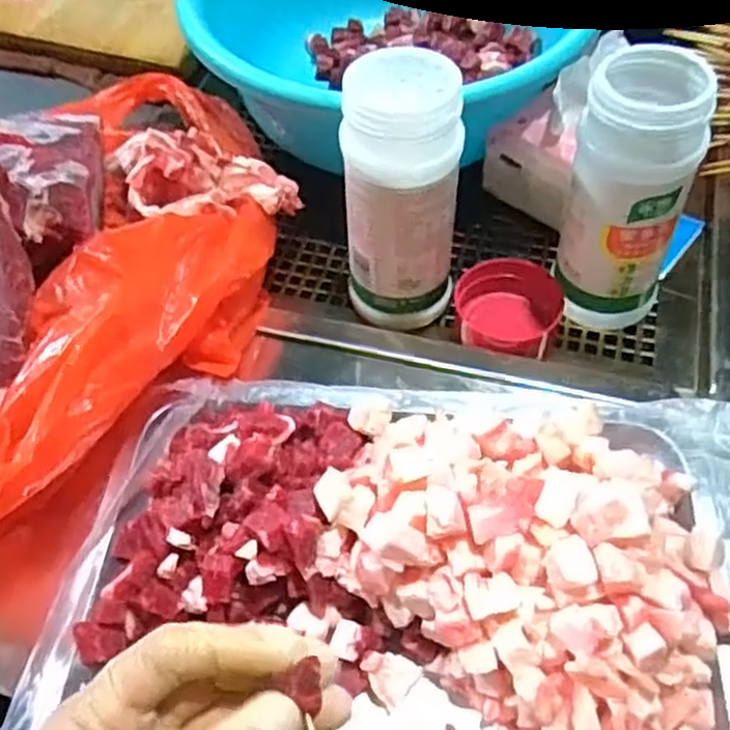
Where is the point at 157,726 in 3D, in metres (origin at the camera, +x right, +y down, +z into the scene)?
(-0.067, 0.116, 0.240)

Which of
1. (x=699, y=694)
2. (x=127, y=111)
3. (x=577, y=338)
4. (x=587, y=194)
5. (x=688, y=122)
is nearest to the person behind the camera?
(x=699, y=694)

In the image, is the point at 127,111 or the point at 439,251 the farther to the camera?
the point at 127,111

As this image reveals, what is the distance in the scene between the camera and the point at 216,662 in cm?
23.1

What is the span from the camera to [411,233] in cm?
40.9

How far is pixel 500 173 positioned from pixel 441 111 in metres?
0.158

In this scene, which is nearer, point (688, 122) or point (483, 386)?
point (688, 122)

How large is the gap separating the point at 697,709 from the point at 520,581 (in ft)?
0.299

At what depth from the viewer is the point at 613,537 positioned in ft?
1.040

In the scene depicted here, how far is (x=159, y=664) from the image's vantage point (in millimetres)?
234

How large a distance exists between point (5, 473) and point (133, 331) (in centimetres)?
9.8

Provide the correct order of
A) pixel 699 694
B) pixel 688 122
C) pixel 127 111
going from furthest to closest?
pixel 127 111 > pixel 688 122 > pixel 699 694

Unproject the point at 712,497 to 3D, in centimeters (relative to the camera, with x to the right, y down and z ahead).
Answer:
(17.1, 6.5, 36.8)

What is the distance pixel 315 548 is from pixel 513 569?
87mm

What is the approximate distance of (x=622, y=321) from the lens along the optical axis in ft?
1.543

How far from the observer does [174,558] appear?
13.44 inches

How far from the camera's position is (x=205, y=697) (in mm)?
250

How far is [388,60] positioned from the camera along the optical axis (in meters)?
0.384

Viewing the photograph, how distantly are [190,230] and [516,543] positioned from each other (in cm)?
24.2

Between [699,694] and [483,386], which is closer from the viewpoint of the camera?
[699,694]

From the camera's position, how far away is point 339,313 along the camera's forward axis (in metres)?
0.496

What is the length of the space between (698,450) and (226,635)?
0.260 meters

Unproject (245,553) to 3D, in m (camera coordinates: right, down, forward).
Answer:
(-0.053, 0.084, 0.333)
